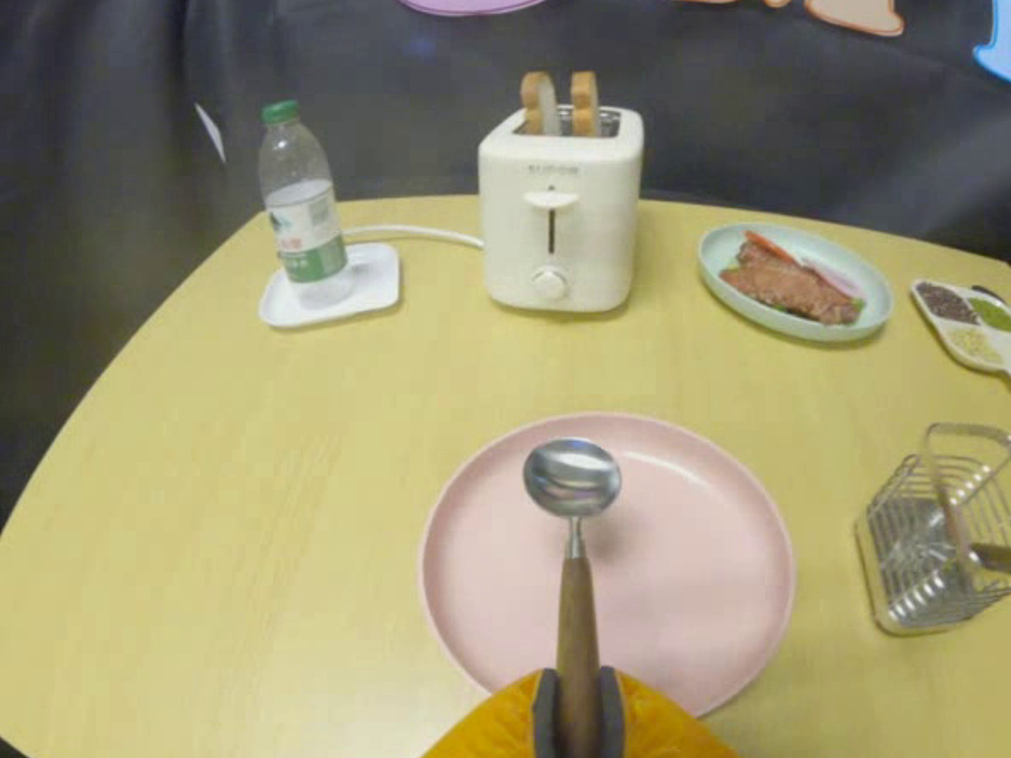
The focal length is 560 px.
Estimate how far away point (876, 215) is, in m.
0.701
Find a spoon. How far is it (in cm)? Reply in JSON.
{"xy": [569, 472], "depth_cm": 24.8}
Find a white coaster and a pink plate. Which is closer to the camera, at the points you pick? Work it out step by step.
White coaster: pixel (373, 258), depth: about 50.8 cm
Pink plate: pixel (690, 552), depth: about 31.7 cm
Comparison: 31.7 < 50.8
Answer: pink plate
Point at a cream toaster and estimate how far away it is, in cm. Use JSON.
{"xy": [554, 176], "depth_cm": 34.9}
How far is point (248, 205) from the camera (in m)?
0.670
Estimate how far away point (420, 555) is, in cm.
28.0
